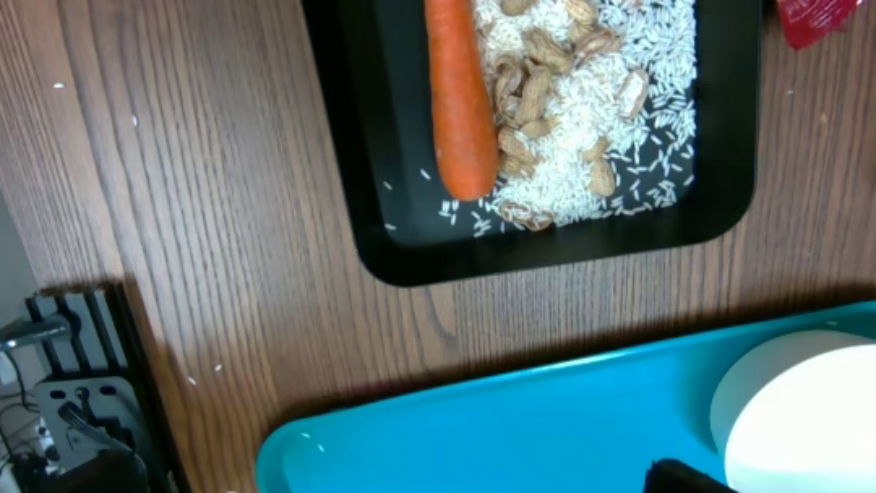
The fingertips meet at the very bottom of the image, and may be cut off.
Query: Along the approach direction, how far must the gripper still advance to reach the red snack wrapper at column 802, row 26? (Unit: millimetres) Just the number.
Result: 178
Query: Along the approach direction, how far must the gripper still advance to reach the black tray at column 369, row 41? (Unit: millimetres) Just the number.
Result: 224
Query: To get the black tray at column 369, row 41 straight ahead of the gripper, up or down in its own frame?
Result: up
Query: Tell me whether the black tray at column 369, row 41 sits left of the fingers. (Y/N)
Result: Y
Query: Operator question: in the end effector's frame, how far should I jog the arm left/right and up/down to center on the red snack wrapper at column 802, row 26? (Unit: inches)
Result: 6.8 right, 3.0 up
